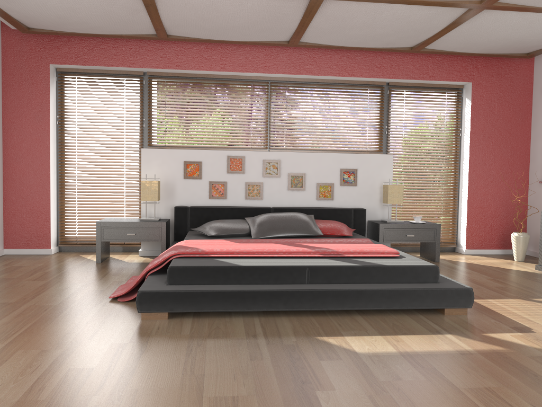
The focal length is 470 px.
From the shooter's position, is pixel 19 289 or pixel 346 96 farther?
pixel 346 96

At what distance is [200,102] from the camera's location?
558cm

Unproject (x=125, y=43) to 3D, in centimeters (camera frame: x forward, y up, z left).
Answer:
(523, 178, 162)

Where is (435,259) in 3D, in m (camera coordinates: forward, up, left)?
(5.19, -0.62, -1.82)

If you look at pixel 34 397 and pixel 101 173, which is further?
pixel 101 173

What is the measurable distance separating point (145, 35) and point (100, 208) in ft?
6.58

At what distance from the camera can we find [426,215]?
591cm

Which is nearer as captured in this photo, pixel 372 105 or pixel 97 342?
pixel 97 342

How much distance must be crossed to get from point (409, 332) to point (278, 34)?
330 cm

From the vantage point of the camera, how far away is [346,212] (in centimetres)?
532

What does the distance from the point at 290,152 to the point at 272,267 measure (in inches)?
98.6

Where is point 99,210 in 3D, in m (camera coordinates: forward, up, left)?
(5.46, -0.08, 2.00)

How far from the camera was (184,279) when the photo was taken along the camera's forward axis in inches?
120

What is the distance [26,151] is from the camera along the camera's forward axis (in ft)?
17.0

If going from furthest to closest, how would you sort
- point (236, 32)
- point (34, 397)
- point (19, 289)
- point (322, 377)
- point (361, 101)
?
point (361, 101) > point (236, 32) > point (19, 289) > point (322, 377) > point (34, 397)

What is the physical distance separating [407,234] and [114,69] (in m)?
3.78

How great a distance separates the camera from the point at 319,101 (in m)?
5.75

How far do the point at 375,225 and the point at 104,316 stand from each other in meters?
3.20

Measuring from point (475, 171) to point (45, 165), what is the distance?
5045 millimetres

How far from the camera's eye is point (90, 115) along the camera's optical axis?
540 cm

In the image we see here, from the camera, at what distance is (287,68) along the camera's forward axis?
17.9 ft

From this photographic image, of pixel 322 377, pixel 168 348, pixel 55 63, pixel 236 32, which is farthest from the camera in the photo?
pixel 55 63

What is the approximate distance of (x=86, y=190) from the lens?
549 cm
